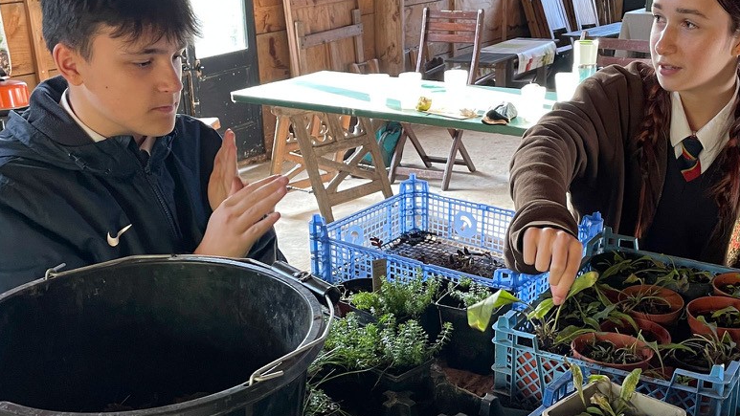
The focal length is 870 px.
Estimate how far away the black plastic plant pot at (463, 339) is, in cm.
169.9
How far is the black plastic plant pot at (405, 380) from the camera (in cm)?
142.6
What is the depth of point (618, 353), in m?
1.374
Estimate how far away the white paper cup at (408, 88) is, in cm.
438.3
